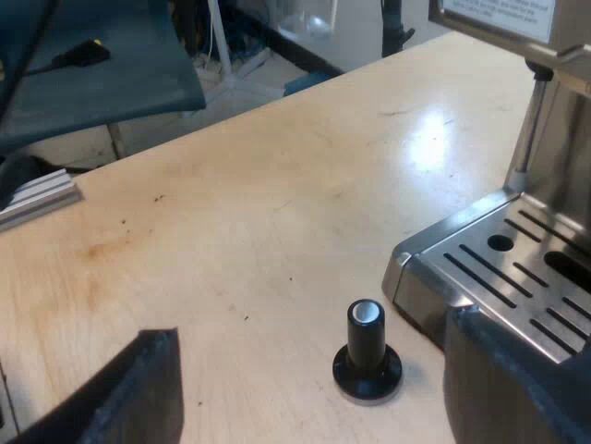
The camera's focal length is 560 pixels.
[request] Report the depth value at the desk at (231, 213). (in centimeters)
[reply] Maybe 57.1 centimeters.
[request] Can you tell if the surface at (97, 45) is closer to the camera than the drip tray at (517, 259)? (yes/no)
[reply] No
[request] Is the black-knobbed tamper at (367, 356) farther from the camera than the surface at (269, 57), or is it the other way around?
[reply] The surface at (269, 57) is the more distant one.
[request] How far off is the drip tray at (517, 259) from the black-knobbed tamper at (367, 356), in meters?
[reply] Around 0.132 meters, point to point.
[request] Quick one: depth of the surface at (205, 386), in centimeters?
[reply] That's 41.9 centimeters.
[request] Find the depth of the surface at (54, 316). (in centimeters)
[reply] Estimated at 48.6 centimeters.
